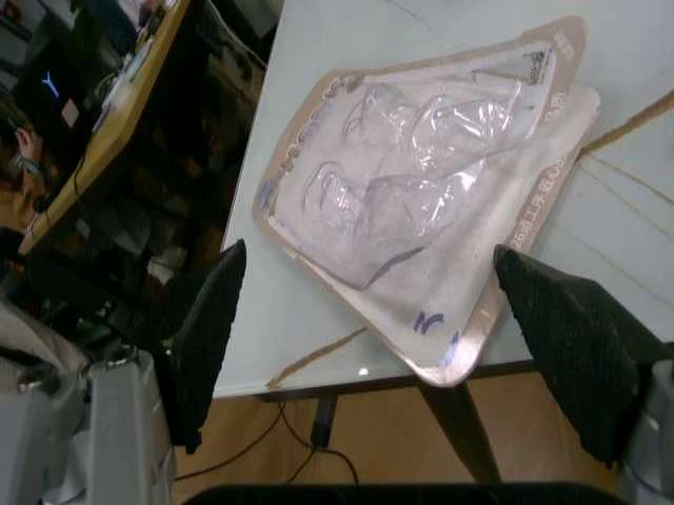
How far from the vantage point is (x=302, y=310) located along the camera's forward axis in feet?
0.59

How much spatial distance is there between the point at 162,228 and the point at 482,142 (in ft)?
6.41

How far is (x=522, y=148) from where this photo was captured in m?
0.13

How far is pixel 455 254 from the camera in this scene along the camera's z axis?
0.440 feet

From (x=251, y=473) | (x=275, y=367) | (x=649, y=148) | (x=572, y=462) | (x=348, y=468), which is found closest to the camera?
(x=649, y=148)

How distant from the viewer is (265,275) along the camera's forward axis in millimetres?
211

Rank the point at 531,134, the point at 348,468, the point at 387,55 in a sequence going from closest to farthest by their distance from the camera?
the point at 531,134
the point at 387,55
the point at 348,468

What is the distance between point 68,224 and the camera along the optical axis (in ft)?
4.05

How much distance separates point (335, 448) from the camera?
1.03m

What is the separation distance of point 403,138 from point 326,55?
0.13 meters

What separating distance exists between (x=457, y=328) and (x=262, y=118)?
0.24 m

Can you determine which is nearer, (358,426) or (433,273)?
(433,273)

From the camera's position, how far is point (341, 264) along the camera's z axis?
0.17 meters

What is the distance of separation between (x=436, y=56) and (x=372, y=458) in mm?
923

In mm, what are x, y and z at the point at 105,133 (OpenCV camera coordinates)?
(-783, -302, 1149)

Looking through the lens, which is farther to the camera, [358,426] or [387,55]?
[358,426]

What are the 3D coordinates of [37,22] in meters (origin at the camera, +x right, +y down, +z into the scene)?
(-1.993, -1.143, 2.253)

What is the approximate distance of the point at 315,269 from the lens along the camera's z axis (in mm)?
178

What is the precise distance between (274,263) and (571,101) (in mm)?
159

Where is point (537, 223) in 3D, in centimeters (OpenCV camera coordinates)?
(7.3, -0.7, 12.2)

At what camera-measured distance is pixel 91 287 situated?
1594 millimetres

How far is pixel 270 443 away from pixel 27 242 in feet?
3.78

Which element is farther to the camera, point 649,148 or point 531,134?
point 531,134
